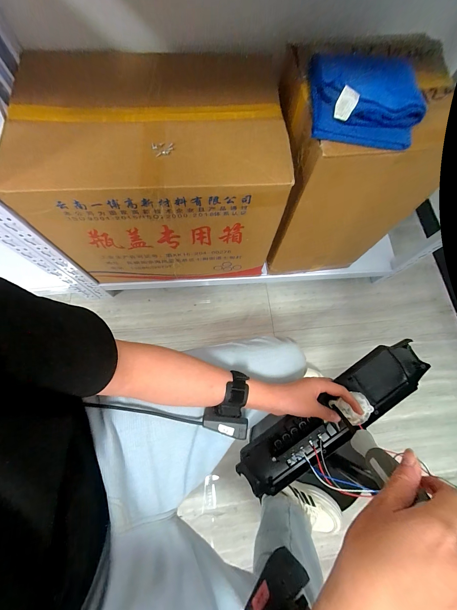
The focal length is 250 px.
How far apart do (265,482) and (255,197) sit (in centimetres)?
54.1

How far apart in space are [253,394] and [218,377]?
2.44 inches

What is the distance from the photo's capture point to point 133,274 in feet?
2.743

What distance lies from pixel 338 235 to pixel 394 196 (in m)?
0.171

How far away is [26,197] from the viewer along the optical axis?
48.8 cm

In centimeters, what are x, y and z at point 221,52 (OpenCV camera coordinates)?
(-1.6, -60.6, 60.6)

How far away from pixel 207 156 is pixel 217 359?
0.402 metres

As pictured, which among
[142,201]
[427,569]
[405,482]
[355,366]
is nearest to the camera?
[427,569]

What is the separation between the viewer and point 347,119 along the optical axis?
1.347 feet

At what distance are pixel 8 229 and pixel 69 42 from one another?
57.8 cm

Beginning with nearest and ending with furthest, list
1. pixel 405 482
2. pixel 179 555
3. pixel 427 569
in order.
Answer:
pixel 427 569
pixel 405 482
pixel 179 555

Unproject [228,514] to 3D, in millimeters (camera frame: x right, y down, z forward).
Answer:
(1, 689, 830)

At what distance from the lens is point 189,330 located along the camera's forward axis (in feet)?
3.320

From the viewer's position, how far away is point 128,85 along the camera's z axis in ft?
2.101

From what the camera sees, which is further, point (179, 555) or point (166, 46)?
point (166, 46)

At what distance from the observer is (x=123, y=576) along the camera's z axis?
0.325 metres

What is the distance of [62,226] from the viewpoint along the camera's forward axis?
582mm

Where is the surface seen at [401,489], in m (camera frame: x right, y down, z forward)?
(0.149, 0.158, 0.216)

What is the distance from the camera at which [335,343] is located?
1006mm

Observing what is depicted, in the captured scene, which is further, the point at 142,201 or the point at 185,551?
the point at 142,201

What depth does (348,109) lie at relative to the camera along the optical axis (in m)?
0.400

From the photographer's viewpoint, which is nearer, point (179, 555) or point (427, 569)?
point (427, 569)

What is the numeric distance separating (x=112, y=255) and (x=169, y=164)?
0.328m
